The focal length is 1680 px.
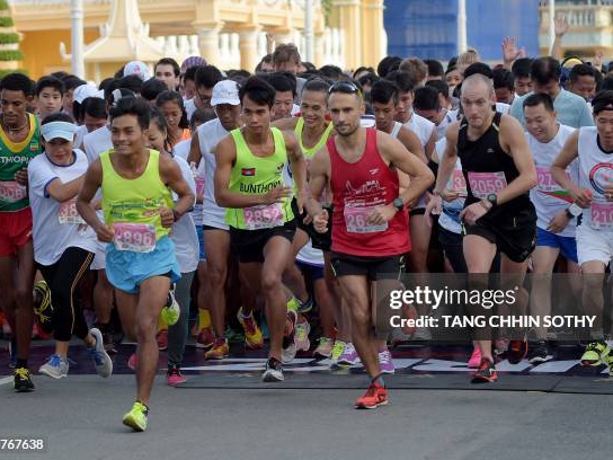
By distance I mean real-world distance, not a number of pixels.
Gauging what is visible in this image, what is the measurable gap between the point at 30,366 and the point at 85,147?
5.66 ft

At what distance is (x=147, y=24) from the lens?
4824 cm

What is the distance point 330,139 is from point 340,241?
2.27 ft

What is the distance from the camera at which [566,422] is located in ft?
30.4

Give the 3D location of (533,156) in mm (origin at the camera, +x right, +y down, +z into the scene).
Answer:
(1669, -542, 12313)

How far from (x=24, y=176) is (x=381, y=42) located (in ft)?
173

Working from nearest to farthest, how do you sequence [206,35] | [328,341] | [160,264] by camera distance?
[160,264]
[328,341]
[206,35]

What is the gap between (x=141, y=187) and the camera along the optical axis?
33.0 ft

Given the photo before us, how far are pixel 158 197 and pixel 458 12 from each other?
41.9m

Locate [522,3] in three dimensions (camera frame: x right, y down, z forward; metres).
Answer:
(6.78, -7.10, 52.66)

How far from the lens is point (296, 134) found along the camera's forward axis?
479 inches

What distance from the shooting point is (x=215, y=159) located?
39.0 ft

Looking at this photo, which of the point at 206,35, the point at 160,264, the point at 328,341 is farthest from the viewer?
the point at 206,35

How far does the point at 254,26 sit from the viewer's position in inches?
1997

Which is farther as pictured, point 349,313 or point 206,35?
point 206,35

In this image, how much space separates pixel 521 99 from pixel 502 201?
2629 mm

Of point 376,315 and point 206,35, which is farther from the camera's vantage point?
point 206,35

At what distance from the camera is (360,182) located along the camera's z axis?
1037 centimetres

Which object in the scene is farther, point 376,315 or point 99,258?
point 99,258

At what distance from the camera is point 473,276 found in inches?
441

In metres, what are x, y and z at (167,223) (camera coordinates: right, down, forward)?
(-0.84, -0.04, 10.09)

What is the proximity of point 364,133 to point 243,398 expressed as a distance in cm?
182

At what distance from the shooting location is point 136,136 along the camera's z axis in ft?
32.8
